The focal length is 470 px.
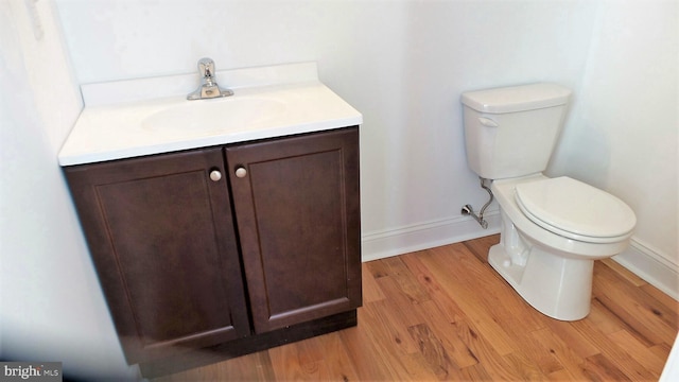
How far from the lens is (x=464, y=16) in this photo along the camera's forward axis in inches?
71.8

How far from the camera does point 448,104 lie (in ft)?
6.48

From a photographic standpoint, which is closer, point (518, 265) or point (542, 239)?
point (542, 239)

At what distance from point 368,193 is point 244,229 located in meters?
0.76

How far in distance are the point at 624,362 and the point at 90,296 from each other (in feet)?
5.65

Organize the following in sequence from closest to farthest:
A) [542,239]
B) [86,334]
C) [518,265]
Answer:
[86,334] < [542,239] < [518,265]

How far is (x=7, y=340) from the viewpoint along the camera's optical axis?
70 cm

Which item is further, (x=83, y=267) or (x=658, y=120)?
(x=658, y=120)

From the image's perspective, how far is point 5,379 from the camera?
0.56m

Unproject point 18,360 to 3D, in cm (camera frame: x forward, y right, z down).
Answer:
(69, -47, 25)

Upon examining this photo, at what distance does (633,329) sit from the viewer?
177 cm

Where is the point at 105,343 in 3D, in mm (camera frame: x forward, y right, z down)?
(1312, -655, 426)

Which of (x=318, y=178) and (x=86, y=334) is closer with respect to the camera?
(x=86, y=334)

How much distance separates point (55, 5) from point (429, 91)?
1.33 metres

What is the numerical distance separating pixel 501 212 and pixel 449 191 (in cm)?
25

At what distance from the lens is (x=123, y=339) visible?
4.78 ft

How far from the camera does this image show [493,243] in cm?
230

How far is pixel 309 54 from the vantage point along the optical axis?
1.72 meters

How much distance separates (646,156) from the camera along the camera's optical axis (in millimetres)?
1920

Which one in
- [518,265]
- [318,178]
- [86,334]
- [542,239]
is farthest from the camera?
[518,265]

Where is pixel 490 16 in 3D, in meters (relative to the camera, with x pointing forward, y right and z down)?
(1.86, 0.60, -0.69)

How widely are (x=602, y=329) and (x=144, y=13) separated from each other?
6.46 feet

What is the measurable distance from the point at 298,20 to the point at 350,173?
0.61 metres
